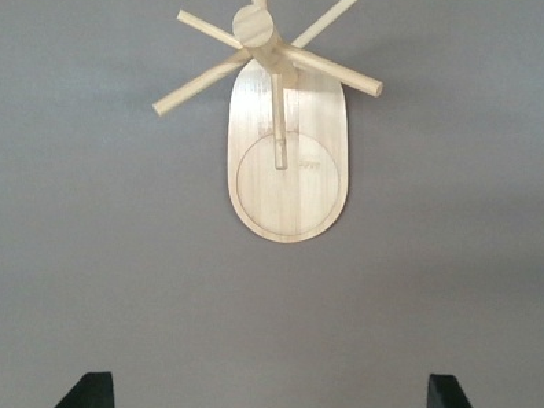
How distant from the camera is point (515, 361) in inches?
24.39

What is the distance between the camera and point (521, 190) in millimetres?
594

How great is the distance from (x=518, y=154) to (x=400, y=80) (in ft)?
0.52

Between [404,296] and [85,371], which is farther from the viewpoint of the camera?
[85,371]

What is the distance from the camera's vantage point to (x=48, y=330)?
0.67m

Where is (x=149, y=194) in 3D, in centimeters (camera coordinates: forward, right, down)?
(63.8, -14.4, -1.1)

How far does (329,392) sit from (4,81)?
533mm

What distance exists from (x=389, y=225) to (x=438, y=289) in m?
0.10

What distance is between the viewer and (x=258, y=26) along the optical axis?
0.32 meters

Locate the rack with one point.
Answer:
(286,166)

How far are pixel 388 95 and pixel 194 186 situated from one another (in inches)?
9.71

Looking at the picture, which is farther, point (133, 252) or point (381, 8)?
point (133, 252)

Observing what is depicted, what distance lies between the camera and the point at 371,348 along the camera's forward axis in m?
0.64

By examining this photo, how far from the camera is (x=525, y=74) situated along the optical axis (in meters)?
0.58

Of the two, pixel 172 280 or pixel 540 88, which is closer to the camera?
pixel 540 88

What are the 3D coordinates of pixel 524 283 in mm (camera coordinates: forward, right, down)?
(607, 296, 94)

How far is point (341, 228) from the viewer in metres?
0.62

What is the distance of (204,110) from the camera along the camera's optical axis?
0.62 metres
